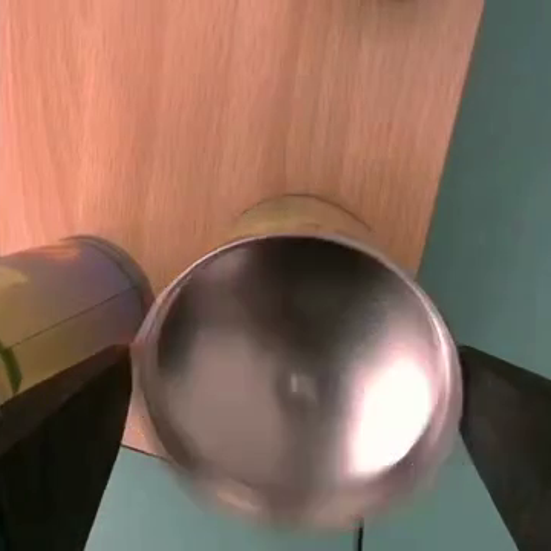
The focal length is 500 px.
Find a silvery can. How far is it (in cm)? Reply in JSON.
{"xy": [297, 365], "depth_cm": 11.6}
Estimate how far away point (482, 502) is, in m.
0.253
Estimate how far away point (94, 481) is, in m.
0.087
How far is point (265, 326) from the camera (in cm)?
11.5
